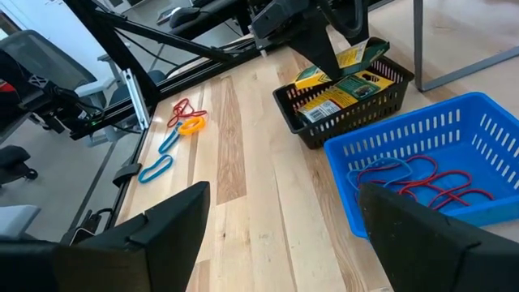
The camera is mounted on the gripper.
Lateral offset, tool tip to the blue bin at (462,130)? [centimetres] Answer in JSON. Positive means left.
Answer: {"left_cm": -19.6}
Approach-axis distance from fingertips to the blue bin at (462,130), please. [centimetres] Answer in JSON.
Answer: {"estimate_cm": 16.0}
